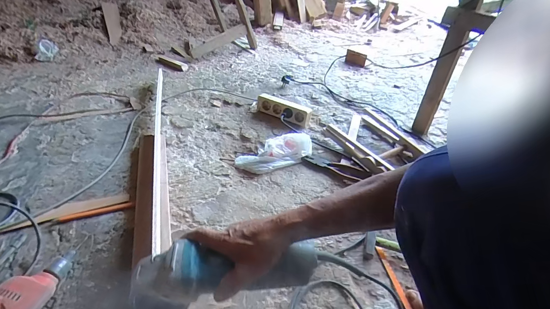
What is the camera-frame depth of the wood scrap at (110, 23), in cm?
148.5
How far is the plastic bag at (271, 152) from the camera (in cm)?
82.3
